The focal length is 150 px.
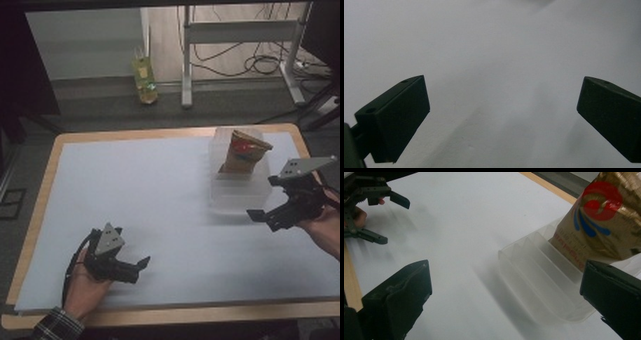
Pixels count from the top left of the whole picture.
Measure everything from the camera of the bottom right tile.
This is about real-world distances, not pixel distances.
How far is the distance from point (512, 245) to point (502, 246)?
6.0 cm

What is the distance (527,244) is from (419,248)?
0.737 feet

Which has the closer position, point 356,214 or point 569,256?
point 569,256

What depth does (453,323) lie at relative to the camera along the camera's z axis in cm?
24.3

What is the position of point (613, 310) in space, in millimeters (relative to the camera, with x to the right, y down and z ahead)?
(53, 24, 66)

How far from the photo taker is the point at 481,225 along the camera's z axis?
36.0cm

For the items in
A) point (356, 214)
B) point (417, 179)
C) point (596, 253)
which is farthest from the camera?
point (417, 179)

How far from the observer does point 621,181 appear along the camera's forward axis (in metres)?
0.136

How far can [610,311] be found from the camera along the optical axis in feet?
0.224

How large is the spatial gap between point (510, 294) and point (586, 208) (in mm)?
174

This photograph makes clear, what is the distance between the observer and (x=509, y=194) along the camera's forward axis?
0.428m

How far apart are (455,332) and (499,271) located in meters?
0.128

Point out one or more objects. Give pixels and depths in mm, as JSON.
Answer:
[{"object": "tray", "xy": [540, 280], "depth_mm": 283}, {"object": "bag", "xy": [604, 224], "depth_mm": 159}]

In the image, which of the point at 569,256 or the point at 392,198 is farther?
the point at 392,198

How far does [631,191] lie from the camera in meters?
0.131

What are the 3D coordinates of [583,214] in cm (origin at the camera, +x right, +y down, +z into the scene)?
(10.5, -4.7, 17.3)

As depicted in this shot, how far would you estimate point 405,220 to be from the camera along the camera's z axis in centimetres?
36.7

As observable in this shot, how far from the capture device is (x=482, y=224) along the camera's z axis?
362 mm
